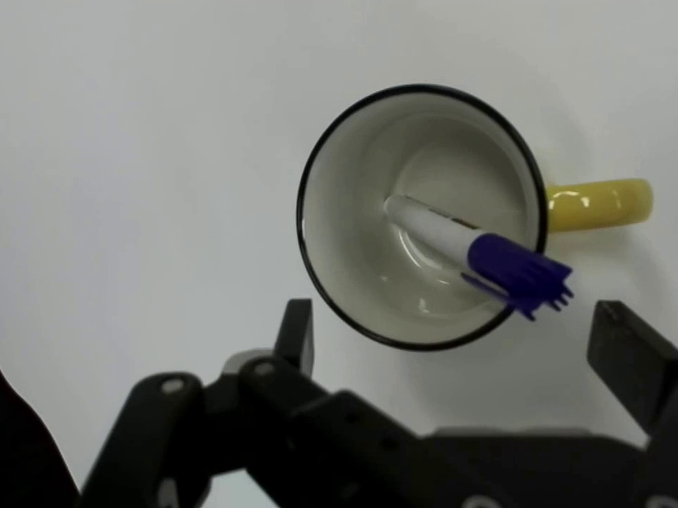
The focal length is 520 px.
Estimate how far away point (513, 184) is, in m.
0.24
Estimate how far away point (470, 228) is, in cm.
19.0
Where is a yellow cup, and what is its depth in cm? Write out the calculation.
Location: (607, 203)
Edge pixels: (598, 182), (602, 227)
Apparent size = sqrt((602 - 598)^2 + (227 - 182)^2) = 45 px
Physical size: about 1.6 cm
Distance from the camera = focal length * physical size / apparent size = 520 * 1.6 / 45 = 18.5 cm
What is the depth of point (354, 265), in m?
0.23
